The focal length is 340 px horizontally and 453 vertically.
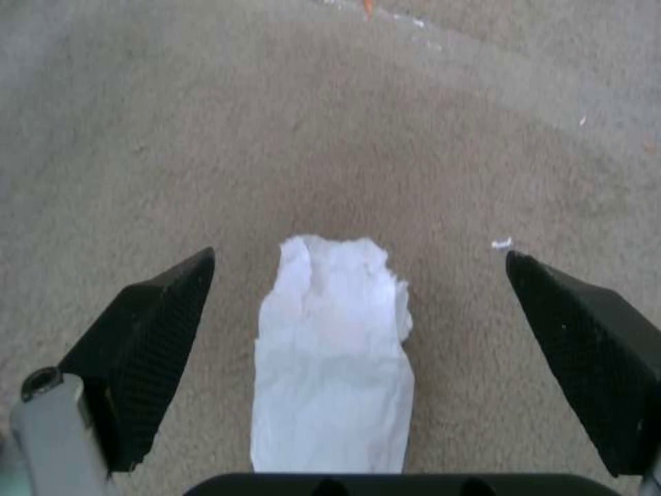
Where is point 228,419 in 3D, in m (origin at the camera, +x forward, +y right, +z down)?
(0.182, -0.055, 0.068)

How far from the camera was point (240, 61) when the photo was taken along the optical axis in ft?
0.931

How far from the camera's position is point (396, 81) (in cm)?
26.7

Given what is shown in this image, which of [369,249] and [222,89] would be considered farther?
[222,89]

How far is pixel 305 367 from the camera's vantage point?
16.5 cm

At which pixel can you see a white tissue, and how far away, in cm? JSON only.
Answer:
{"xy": [331, 373], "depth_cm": 16.3}

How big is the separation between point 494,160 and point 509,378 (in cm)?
11.3

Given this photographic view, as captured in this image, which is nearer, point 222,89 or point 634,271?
point 634,271

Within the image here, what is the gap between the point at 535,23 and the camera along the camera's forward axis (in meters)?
0.279

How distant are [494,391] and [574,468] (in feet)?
0.139

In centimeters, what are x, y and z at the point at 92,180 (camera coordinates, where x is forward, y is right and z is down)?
(24.5, -17.3, -3.8)

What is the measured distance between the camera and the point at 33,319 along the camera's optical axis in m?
0.204

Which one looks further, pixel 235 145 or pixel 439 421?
pixel 235 145

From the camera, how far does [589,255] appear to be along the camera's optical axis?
0.672 feet

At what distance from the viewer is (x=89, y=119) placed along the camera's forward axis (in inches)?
10.49

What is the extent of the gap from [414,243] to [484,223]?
4.7 cm

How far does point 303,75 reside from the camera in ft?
0.901

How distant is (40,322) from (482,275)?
0.267 m
